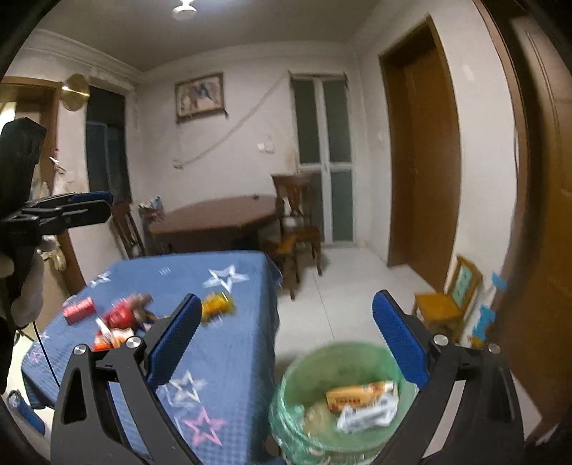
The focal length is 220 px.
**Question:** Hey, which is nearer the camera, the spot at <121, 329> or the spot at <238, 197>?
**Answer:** Pretty sure it's the spot at <121, 329>.

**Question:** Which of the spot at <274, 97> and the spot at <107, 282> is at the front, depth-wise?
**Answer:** The spot at <107, 282> is closest.

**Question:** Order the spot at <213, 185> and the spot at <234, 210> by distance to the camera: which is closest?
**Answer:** That would be the spot at <234, 210>.

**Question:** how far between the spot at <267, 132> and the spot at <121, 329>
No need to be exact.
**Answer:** ~2.2 m

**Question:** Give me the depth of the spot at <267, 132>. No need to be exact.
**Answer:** Roughly 2.1 m from the viewpoint.

